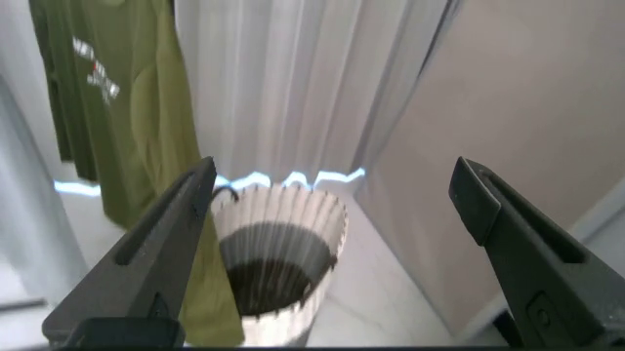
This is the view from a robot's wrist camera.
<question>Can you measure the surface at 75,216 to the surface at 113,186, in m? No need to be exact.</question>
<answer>around 0.77 m</answer>
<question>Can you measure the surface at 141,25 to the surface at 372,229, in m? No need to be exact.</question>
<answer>around 1.27 m</answer>
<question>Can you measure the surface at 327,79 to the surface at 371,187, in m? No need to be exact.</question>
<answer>around 0.57 m</answer>
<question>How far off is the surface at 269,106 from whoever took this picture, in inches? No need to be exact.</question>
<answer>around 53 in</answer>
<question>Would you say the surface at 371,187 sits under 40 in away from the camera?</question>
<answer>no</answer>
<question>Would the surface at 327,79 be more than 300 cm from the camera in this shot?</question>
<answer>no</answer>
